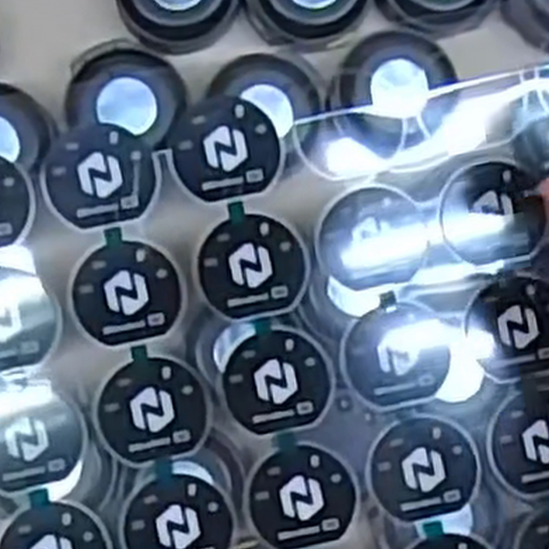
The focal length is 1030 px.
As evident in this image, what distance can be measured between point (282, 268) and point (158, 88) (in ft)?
0.165

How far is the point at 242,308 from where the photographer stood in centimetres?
23.7

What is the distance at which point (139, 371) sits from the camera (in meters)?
0.235

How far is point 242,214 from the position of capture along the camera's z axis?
23.6 cm

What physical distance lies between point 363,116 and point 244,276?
0.046 meters

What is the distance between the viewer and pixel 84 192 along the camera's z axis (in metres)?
0.232

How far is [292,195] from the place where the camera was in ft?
0.778

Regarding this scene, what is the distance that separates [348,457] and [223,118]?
0.272ft

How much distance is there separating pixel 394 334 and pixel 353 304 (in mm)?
12

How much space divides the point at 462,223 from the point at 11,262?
4.10 inches

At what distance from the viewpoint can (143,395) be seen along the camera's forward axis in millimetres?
235

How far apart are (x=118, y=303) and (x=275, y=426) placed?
0.150 feet

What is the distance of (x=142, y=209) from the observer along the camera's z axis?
9.20 inches

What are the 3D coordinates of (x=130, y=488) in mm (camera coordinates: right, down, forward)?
(-33, 49, 234)

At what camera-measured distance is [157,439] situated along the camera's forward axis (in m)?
0.235

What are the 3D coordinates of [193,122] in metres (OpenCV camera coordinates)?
(-0.018, -0.034, 0.233)

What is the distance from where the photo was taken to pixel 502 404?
0.789 ft

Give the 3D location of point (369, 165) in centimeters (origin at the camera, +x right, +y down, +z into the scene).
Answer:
(2.2, -2.5, 23.8)
